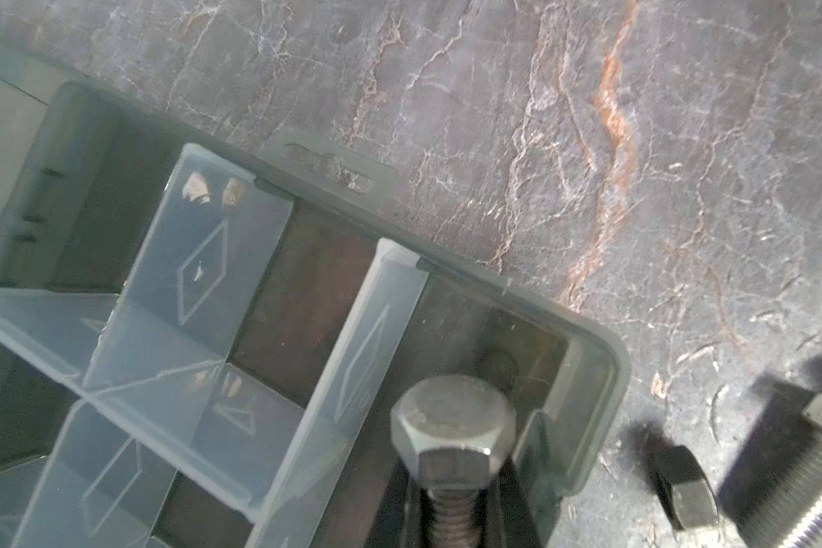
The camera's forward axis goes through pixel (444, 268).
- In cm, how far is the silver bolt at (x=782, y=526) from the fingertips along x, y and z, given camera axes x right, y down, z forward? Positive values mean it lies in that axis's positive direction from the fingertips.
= (10.0, 2.5, 2.1)
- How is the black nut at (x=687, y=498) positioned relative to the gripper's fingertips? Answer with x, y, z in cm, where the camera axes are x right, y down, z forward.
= (7.0, 1.5, 1.9)
